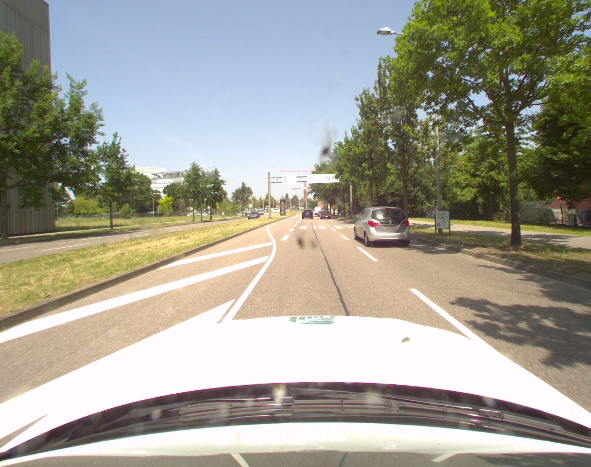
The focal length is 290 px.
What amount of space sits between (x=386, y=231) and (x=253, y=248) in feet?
17.1

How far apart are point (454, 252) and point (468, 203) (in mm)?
26053

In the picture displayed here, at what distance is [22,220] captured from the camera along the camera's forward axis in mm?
27894

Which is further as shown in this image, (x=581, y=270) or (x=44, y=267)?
(x=44, y=267)

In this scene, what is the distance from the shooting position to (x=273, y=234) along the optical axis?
59.7 ft

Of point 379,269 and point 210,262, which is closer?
point 379,269

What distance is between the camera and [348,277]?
6.58 metres

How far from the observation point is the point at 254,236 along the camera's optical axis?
16.8 meters

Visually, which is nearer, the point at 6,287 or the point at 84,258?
the point at 6,287

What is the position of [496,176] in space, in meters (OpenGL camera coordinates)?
(18.58, 5.21, -25.35)

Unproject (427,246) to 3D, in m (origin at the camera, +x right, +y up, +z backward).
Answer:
(5.13, -0.49, -11.02)

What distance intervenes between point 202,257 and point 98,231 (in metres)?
28.2

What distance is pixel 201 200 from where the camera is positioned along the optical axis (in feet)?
175

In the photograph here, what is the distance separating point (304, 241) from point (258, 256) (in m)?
4.58

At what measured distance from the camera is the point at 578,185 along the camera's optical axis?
49.1ft

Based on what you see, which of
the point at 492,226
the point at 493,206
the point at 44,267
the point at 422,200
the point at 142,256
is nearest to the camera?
the point at 44,267

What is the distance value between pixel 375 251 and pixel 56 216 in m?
41.4

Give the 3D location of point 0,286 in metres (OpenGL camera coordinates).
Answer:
(-5.59, -0.97, -5.85)

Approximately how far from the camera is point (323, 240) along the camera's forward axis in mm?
14188

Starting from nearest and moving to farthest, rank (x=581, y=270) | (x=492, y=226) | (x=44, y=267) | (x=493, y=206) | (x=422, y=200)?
(x=581, y=270) < (x=44, y=267) < (x=492, y=226) < (x=493, y=206) < (x=422, y=200)

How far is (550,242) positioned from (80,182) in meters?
31.3

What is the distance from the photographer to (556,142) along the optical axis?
637 inches

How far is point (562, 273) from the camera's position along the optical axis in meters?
5.60
